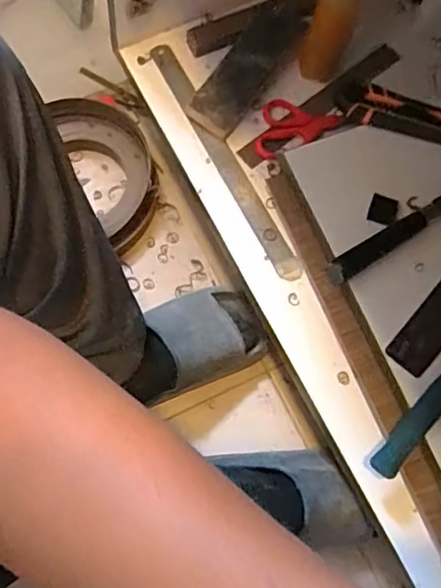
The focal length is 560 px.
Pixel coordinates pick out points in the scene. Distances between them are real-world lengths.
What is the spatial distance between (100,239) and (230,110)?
10.76 inches

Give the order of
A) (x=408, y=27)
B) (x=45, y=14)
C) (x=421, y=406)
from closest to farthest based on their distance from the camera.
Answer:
(x=421, y=406), (x=408, y=27), (x=45, y=14)

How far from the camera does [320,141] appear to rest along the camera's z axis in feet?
2.12

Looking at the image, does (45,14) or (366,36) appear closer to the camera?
(366,36)

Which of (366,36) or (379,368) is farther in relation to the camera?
(366,36)

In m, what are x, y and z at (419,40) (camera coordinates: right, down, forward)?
(0.242, -0.311, 0.747)

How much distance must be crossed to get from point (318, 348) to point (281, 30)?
0.38m

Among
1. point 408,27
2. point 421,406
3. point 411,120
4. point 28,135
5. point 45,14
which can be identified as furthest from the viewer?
point 45,14

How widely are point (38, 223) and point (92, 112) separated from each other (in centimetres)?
46.7

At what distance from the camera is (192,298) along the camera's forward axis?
71.3 centimetres

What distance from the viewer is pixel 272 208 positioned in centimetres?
66.3

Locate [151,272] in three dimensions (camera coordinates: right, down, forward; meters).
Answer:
(-0.097, -0.029, 0.781)

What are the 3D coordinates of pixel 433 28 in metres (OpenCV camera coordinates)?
(0.257, -0.323, 0.743)

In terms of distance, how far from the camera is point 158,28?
0.72 meters

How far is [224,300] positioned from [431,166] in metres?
0.27

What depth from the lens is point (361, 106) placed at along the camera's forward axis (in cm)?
65.1

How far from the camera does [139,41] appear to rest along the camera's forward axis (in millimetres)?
730

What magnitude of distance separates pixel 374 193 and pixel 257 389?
282mm

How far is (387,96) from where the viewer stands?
2.152 feet

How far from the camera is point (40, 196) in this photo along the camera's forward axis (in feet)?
1.29

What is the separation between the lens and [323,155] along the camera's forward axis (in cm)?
63.9

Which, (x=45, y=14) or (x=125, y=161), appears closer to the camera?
(x=125, y=161)

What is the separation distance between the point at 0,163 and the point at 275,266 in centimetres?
35.9
